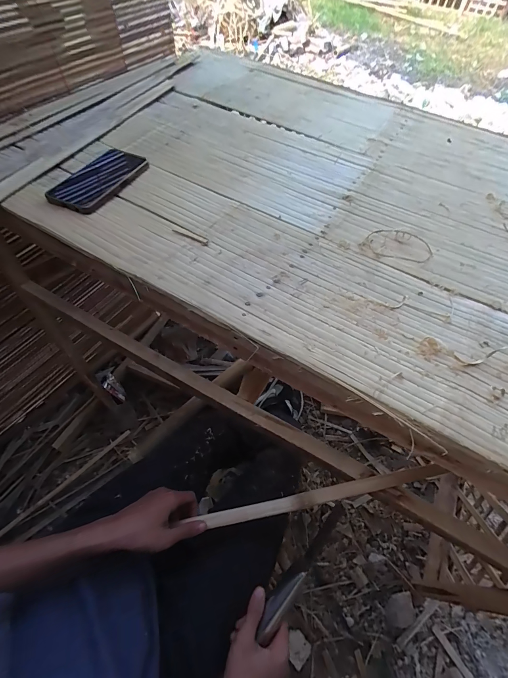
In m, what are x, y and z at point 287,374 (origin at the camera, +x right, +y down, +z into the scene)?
(0.041, 0.043, 0.368)

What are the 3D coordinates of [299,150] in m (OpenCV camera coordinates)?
(0.089, -0.365, 0.611)

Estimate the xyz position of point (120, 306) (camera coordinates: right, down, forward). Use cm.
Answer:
(-46.9, -11.1, 110.6)

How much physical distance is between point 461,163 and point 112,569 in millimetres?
909

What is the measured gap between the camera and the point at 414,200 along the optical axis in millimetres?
526

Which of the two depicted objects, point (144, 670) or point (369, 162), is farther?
point (369, 162)

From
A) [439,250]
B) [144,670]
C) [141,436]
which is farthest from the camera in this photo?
[141,436]

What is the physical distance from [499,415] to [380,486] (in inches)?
8.89

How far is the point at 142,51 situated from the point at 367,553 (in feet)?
4.739

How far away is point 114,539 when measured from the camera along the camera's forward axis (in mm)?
376

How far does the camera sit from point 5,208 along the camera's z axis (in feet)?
1.534

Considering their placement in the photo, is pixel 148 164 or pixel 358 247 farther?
pixel 148 164

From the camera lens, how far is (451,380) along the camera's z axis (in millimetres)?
327

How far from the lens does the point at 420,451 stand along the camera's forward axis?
329 millimetres

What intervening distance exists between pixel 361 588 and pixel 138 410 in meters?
0.913

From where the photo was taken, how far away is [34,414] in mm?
1067

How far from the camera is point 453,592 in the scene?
2.231ft

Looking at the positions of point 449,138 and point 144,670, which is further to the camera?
point 449,138

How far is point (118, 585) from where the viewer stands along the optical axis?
1.323 feet

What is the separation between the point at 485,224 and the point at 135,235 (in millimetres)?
555

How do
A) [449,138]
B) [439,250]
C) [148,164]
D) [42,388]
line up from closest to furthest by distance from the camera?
[439,250] < [148,164] < [449,138] < [42,388]

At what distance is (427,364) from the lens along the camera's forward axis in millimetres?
339

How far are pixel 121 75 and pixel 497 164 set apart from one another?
0.807 meters
